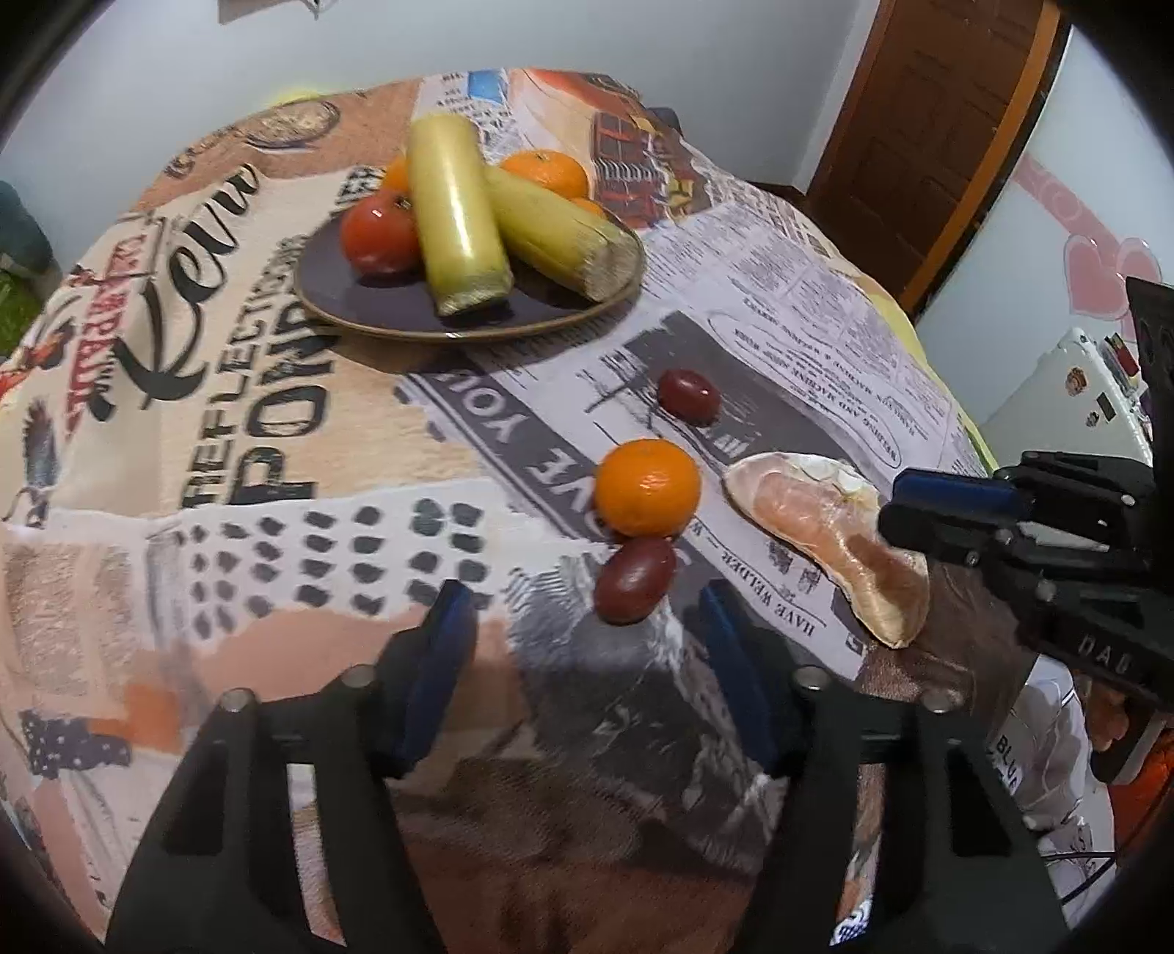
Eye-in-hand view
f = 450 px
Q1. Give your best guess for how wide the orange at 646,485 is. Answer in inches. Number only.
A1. 1.3

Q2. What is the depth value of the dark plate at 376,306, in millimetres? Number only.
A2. 186

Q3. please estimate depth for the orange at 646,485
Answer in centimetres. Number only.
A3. 13.2

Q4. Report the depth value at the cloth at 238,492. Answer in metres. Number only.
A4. 0.137

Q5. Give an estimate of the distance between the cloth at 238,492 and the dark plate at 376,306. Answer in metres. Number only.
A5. 0.105

